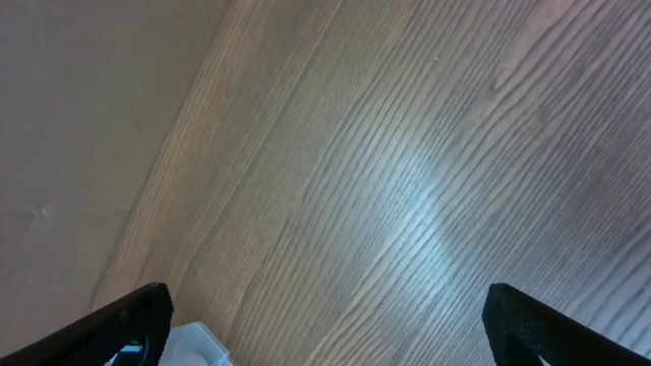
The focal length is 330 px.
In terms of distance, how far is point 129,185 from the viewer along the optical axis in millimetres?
518

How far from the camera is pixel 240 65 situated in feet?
1.498

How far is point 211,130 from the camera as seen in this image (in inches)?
18.73

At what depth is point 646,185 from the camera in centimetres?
27.0

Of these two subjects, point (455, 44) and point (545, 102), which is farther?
point (455, 44)

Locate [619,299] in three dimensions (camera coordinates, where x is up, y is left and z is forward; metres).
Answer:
(-0.099, -0.249, 0.274)

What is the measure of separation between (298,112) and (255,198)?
12.6cm

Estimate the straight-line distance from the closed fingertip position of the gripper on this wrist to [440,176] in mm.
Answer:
276

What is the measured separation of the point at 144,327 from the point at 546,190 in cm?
33.1

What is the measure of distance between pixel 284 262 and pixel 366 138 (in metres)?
0.184

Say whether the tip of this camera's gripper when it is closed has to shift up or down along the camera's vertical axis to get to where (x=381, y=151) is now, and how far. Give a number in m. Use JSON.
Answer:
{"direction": "up", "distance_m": 0.068}

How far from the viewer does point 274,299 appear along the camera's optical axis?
41.9 cm

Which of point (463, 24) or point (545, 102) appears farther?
point (463, 24)

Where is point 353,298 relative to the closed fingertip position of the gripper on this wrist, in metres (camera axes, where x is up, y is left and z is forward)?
(-0.097, -0.035, 0.278)

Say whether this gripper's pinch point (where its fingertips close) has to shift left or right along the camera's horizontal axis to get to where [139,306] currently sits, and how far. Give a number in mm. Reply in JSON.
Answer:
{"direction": "left", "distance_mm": 47}

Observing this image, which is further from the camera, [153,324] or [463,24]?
[463,24]

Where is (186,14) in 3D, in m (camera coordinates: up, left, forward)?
(0.222, 0.180, 0.434)

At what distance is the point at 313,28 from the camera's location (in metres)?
0.409

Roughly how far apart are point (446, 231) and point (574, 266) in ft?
0.361

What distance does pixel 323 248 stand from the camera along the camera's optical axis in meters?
0.391

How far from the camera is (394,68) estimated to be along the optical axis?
0.364 metres

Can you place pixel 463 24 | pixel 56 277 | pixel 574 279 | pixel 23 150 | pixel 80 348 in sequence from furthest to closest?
pixel 56 277 → pixel 23 150 → pixel 463 24 → pixel 574 279 → pixel 80 348

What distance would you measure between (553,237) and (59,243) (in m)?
0.628

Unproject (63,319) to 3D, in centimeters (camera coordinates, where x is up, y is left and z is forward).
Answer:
(-24.1, 45.2, 57.1)

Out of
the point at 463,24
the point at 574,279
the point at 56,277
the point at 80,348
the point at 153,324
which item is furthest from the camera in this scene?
the point at 56,277

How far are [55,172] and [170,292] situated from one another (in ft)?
0.743

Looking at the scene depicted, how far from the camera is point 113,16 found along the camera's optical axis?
37.6 cm
